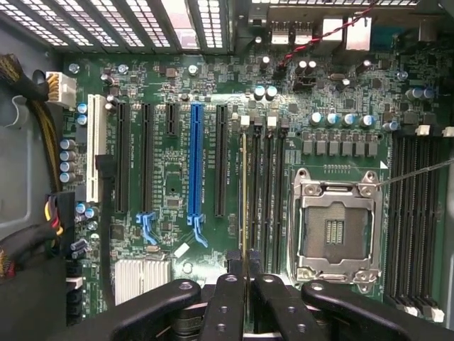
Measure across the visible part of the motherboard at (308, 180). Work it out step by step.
Real size ≈ 31.9 cm
Endpoints: (65, 186), (445, 177)
Apparent size = √((445 - 65)² + (186 - 177)²) = 380 px
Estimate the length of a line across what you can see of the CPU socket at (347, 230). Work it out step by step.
Real size ≈ 7.5 cm
Endpoints: (290, 228), (380, 232)
Apparent size = √((380 - 290)² + (232 - 228)²) = 90 px
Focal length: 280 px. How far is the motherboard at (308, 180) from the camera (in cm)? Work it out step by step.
Depth = focal length × real size / apparent size = 280 × 31.9 / 380 = 23.5 cm
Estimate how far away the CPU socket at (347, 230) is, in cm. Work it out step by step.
Depth = focal length × real size / apparent size = 280 × 7.5 / 90 = 23.3 cm
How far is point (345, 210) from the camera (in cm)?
22.8
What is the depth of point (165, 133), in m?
0.231
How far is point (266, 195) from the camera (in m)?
0.230
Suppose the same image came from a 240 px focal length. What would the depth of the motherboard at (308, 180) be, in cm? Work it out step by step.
Depth = focal length × real size / apparent size = 240 × 31.9 / 380 = 20.1 cm
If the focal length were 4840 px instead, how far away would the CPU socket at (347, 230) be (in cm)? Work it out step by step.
Depth = focal length × real size / apparent size = 4840 × 7.5 / 90 = 403.3 cm
